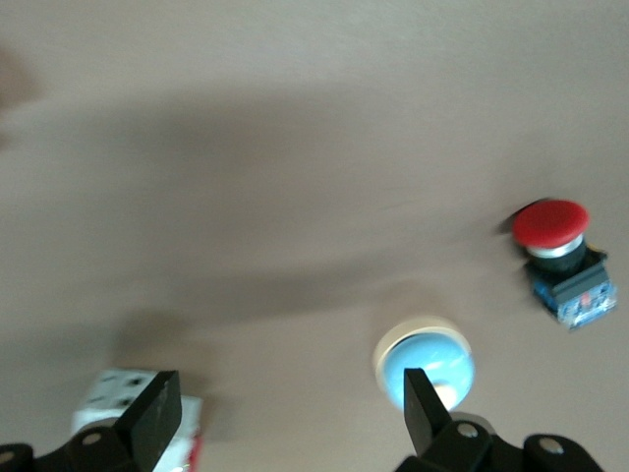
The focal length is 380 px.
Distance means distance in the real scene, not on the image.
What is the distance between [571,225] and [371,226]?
10.6 centimetres

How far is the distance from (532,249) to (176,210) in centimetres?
20.3

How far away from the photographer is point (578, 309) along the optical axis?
225 millimetres

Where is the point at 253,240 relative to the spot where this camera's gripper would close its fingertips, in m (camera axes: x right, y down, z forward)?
(-0.027, -0.058, 0.061)

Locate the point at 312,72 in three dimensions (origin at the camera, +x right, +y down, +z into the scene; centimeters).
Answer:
(-0.2, -8.3, 19.0)

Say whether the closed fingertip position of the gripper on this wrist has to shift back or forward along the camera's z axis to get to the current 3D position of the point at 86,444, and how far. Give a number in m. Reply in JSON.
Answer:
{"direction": "back", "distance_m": 0.064}

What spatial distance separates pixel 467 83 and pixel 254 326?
19.0 cm

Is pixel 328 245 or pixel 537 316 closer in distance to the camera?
pixel 328 245

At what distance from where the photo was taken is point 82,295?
0.759 ft

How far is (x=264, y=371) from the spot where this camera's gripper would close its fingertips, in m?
0.108

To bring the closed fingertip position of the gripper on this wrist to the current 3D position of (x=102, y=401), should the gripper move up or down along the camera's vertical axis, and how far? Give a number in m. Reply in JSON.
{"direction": "down", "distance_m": 0.041}

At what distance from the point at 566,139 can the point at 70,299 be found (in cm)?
30.7

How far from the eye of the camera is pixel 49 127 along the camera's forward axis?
19.2 centimetres

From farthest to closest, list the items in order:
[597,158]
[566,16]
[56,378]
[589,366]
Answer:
1. [589,366]
2. [56,378]
3. [597,158]
4. [566,16]

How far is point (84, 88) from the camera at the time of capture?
0.612ft

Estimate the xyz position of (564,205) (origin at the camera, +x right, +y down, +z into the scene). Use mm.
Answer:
(139, -18, 211)

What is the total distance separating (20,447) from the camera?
3.91 inches

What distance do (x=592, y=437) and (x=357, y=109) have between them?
33.2 centimetres

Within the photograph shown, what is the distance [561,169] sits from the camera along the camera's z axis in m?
0.219

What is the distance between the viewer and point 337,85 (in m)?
0.194

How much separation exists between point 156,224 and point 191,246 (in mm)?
23

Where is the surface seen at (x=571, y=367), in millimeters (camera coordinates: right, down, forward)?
(190, 97, 281)

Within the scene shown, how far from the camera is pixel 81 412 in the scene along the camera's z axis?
0.226 metres

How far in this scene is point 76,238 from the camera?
216 millimetres

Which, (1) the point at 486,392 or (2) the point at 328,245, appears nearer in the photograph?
(2) the point at 328,245

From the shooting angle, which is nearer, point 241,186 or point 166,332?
point 241,186

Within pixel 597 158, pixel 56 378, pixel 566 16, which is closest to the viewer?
pixel 566 16
